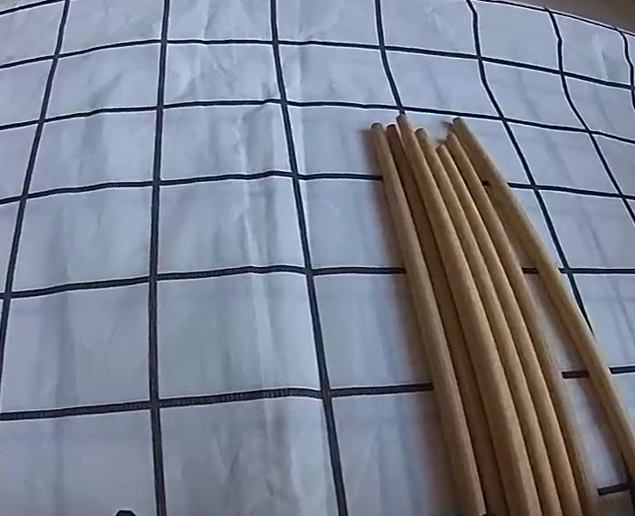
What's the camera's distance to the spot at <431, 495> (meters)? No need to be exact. Maybe 0.13 m.
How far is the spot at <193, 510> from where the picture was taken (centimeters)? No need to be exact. About 12 cm.
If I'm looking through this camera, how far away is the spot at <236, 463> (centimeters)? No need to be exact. 13 cm.
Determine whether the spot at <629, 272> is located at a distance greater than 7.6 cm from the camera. yes
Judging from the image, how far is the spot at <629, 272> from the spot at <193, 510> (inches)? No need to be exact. About 7 in.
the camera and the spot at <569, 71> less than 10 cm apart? no
